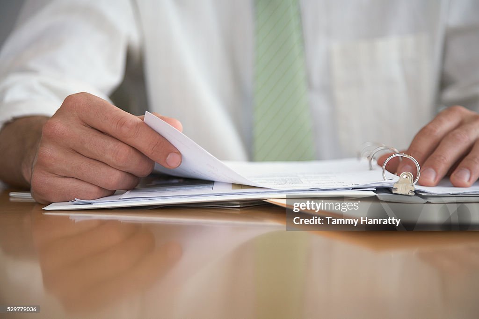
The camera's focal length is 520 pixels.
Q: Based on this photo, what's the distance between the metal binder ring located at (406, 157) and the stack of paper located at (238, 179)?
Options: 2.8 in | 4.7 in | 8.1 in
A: 4.7 in
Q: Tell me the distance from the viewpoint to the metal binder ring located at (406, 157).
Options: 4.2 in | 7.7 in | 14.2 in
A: 14.2 in
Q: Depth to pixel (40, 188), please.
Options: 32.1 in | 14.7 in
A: 14.7 in
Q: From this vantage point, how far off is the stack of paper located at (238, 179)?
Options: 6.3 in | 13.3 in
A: 13.3 in
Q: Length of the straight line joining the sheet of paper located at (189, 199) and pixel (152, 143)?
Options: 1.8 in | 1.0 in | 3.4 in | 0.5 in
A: 1.8 in
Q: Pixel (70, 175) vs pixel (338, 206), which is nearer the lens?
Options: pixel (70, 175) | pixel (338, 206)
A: pixel (338, 206)
